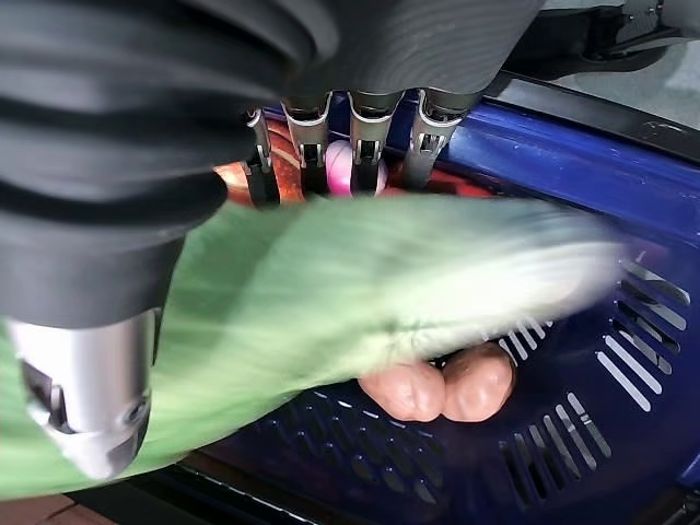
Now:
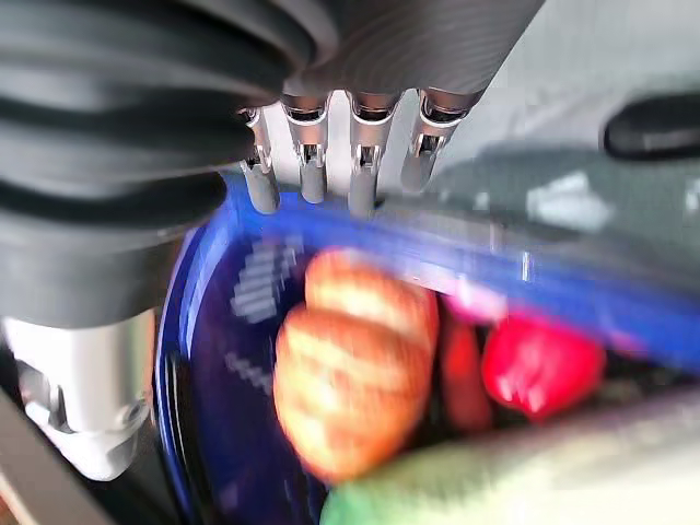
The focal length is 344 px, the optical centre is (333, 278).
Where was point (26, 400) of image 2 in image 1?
on the gripper
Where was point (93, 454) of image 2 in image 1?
on the gripper
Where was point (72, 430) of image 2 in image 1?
on the gripper
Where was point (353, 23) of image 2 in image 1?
on the gripper
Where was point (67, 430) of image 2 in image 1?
on the gripper
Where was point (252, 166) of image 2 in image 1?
on the gripper
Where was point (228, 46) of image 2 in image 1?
on the gripper
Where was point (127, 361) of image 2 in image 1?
on the gripper
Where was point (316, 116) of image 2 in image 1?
on the gripper
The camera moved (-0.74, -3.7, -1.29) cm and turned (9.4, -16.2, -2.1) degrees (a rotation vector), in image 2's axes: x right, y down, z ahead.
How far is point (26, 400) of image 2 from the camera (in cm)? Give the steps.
In image 1: it moves with the camera, so can't triangulate
Depth ≈ 5.7 cm
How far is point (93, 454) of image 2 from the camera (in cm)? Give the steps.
In image 1: it moves with the camera, so can't triangulate
Depth ≈ 6.7 cm
